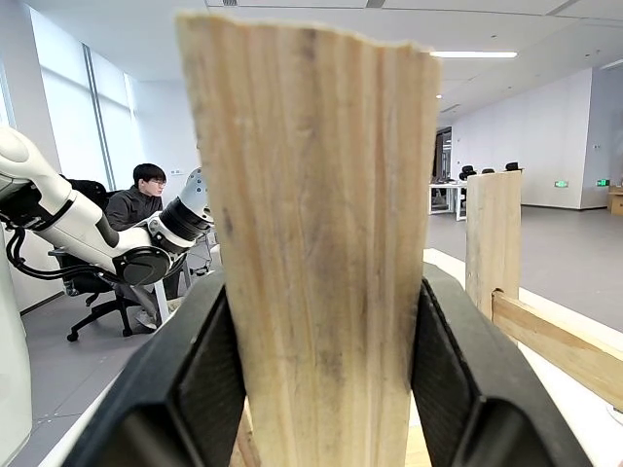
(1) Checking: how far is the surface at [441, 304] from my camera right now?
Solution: 0.063 m
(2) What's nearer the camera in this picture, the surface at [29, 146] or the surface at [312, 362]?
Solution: The surface at [312, 362]
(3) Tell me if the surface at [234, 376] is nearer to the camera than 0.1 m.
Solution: Yep
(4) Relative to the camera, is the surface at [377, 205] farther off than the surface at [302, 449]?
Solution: Nope
